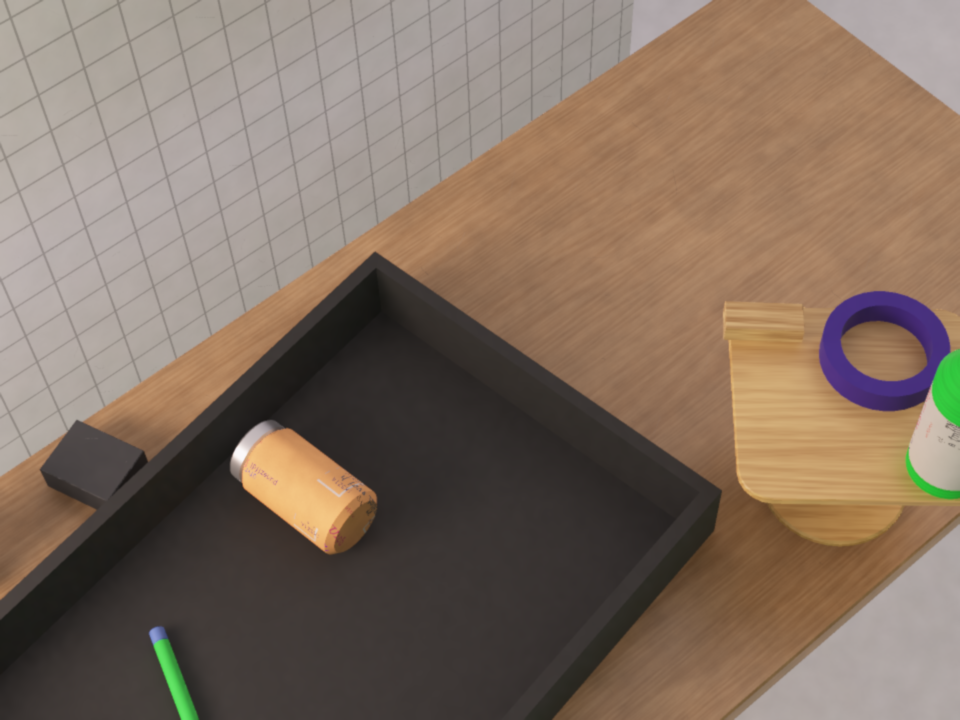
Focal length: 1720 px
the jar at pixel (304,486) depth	149cm
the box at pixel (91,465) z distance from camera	154cm
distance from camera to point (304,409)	160cm
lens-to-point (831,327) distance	145cm
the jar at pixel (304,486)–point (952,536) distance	132cm
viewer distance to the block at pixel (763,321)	146cm
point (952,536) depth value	250cm
